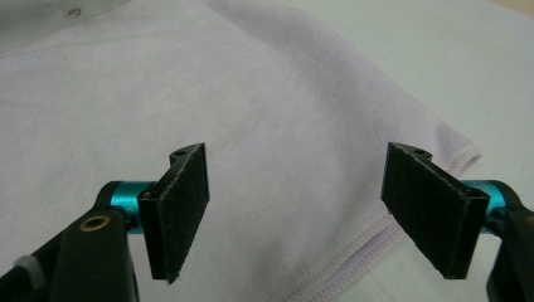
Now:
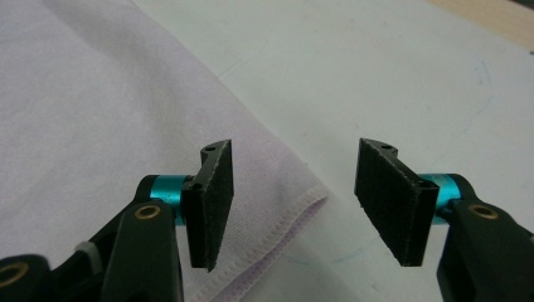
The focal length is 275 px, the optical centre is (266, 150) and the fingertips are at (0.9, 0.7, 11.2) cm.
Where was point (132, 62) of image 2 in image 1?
[296, 49]
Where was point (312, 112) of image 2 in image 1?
[448, 98]
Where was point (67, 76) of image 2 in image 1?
[238, 57]
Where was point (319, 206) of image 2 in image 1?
[474, 161]
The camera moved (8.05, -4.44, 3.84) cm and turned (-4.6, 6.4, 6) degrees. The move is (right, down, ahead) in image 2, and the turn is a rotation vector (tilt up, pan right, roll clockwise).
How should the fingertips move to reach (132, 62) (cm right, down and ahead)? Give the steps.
Match in image 1: (296, 49)
Lens distortion: small
With the camera's turn undone = (296, 49) rotated by (4.6, -6.4, -6) degrees = (253, 23)
Parallax in x = 253 - 132 = 121 px
Pixels from centre = 253 - 266 = -13 px
Depth = (focal length · move right - pixels from centre · move ahead) / parallax = (275 · 8.05 - (-13) · 3.84) / 121 = (2213.75 - (-49.92)) / 121 = 2263.67 / 121 = 18.7 cm
Right of the camera = (x - centre x) · depth / focal length = (132 - 266) · 18.7 / 275 = -9.1 cm
Down from the camera = (y - centre y) · depth / focal length = (62 - 150) · 18.7 / 275 = -6.0 cm
From the fingertips = (right, down, depth) - fingertips = (-9.1, -6.0, 18.7) - (0.9, 0.7, 11.2) = (-10.0, -6.7, 7.5) cm
If I closed now, would that point be between the fingertips? no
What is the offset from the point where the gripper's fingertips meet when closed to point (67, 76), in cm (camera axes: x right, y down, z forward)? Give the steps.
Match in image 1: (238, 57)
Lens distortion: small
With the camera's turn undone = (238, 57) rotated by (4.6, -6.4, -6) degrees = (194, 35)
Parallax in x = 194 - 67 = 127 px
Pixels from centre = 194 - 266 = -72 px
Depth = (focal length · move right - pixels from centre · move ahead) / parallax = (275 · 8.05 - (-72) · 3.84) / 127 = (2213.75 - (-276.48)) / 127 = 2490.23 / 127 = 19.6 cm
Right of the camera ≈ -14.4 cm
Down from the camera ≈ -5.4 cm
From the fingertips = (right, down, depth) - fingertips = (-14.4, -5.4, 19.6) - (0.9, 0.7, 11.2) = (-15.3, -6.1, 8.4) cm
If I closed now, would that point be between the fingertips? no
